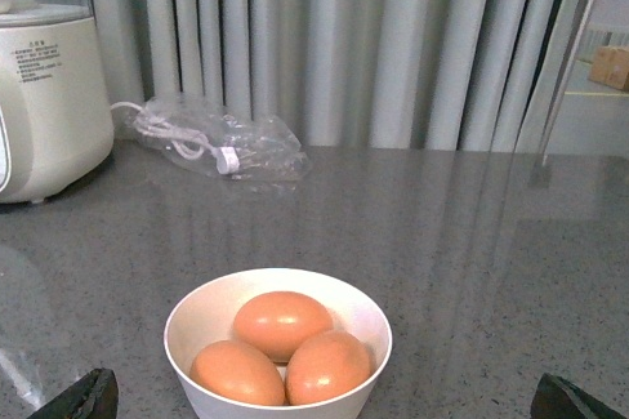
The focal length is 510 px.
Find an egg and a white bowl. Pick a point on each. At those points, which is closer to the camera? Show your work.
Egg: at (330, 364), depth ≈ 25.2 cm
White bowl: at (201, 319), depth ≈ 29.7 cm
Depths: 25.2 < 29.7
Answer: egg
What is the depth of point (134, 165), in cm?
61.9
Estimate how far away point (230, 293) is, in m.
0.311
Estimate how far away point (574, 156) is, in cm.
67.6
